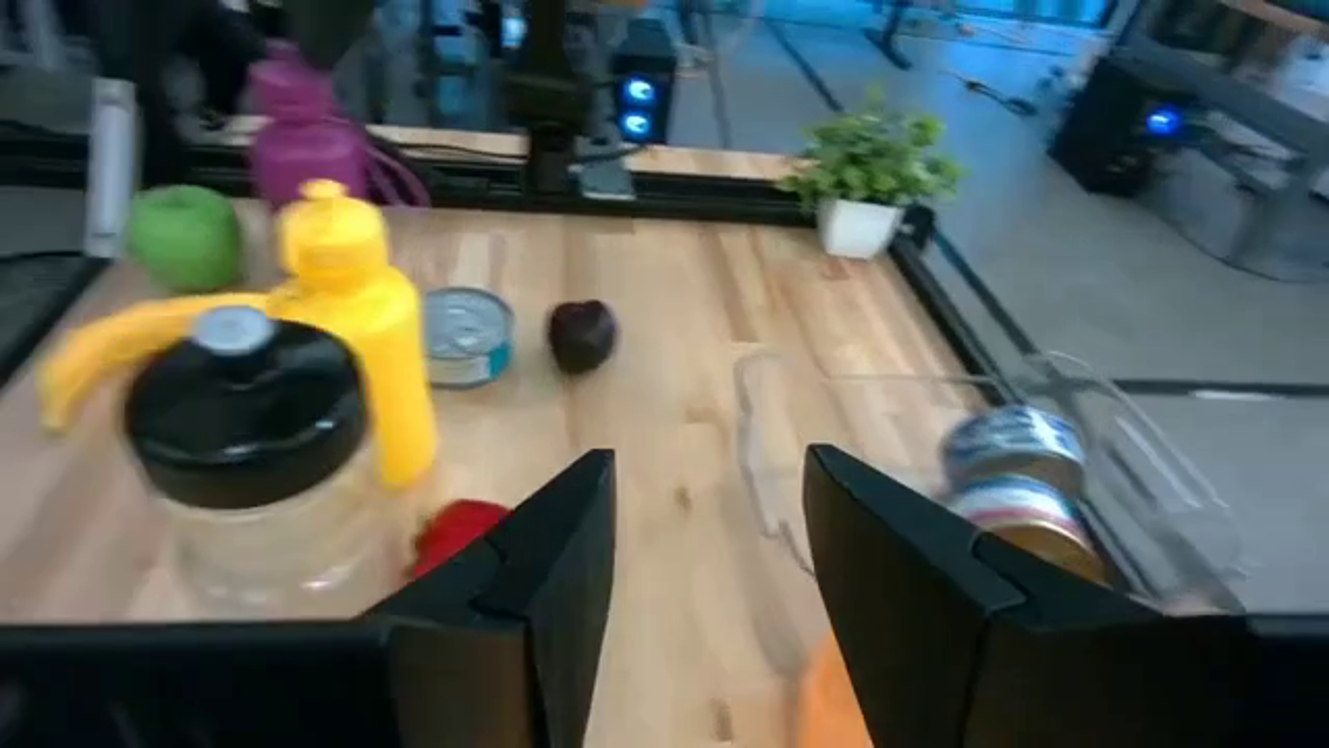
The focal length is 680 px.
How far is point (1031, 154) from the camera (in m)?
3.443
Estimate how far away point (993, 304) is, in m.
2.338
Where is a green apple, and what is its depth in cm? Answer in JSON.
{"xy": [187, 239], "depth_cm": 50.7}
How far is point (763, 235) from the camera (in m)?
0.734
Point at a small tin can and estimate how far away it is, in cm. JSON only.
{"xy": [468, 314], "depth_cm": 51.3}
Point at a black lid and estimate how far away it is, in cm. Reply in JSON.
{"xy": [246, 404], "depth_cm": 19.7}
